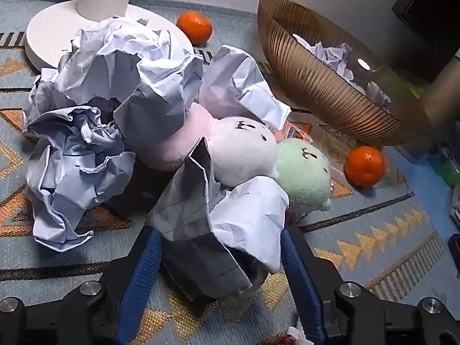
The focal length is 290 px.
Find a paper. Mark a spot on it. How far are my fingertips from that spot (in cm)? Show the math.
Where the fingertips would meet: at (218, 234), depth ≈ 13.1 cm
Paper: at (220, 251), depth ≈ 10.6 cm
Ahead = object depth − fingertip depth = 10.6 − 13.1 = -2.5 cm
Right of the fingertips ≈ 0.1 cm
Down from the fingertips ≈ 0.0 cm
Distance = √(ahead² + right² + down²) = √((-2.5)² + 0.1² + 0.0²) = 2.5 cm
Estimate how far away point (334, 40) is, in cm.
42.4
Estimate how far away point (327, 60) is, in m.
0.361
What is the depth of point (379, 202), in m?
0.264
